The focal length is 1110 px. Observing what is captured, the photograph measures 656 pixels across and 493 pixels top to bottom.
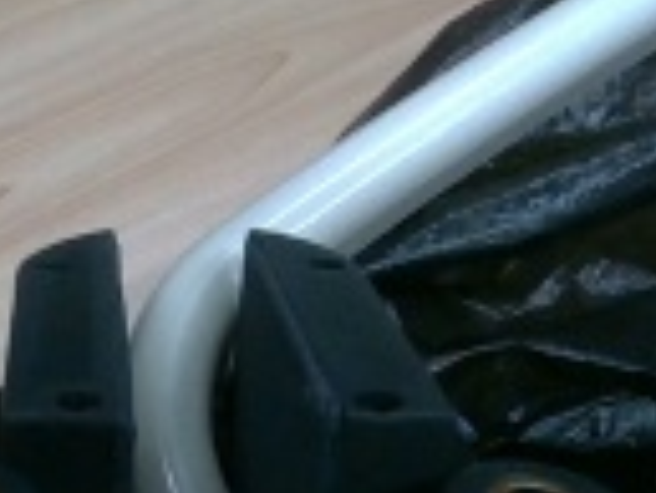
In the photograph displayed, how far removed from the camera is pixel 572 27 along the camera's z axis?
0.443 feet

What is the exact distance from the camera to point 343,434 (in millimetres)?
77

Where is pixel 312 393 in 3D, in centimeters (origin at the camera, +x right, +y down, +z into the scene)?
(-0.1, 1.1, 8.2)

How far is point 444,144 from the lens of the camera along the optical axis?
12.5cm

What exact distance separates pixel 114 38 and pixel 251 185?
2.73 inches

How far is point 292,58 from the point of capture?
346 mm

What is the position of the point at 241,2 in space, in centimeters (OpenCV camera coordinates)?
(-2.9, -7.8, 35.8)

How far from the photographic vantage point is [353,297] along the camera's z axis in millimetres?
95

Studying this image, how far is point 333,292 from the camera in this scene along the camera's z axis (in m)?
0.096

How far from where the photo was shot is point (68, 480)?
0.077 metres

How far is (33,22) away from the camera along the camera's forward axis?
1.102 ft

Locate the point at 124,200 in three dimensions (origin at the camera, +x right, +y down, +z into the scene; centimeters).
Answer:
(-5.6, -1.3, 30.0)

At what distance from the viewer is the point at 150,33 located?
1.123 feet
